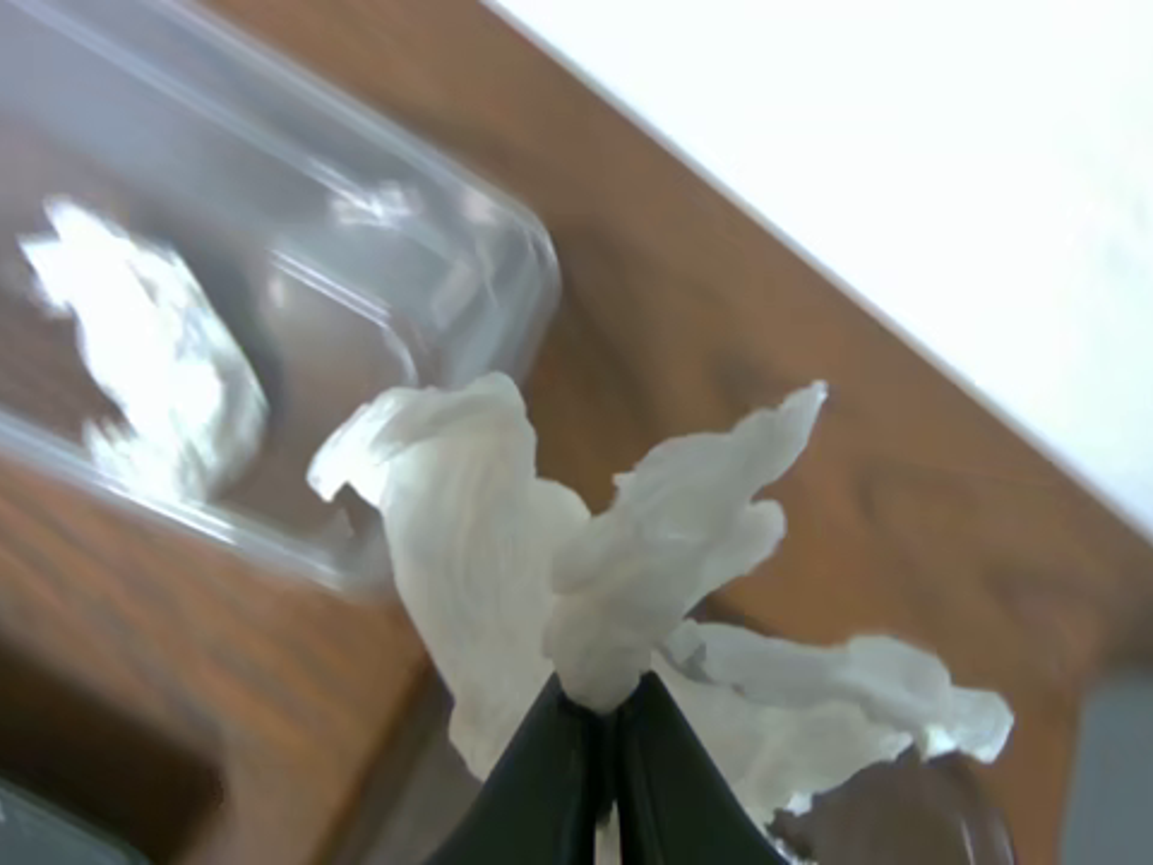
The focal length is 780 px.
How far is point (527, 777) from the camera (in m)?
0.067
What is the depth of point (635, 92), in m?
0.410
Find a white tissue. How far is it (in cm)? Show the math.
Position in the image: (166, 361)
Endpoints: (65, 201), (210, 491)
Span in pixels = √((210 - 65)² + (491 - 201)²) = 324 px
Actual span ≈ 12.0 cm
Distance from the camera = focal length × actual span / span in pixels = 780 × 12.0 / 324 = 28.9 cm
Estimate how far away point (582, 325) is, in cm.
36.5
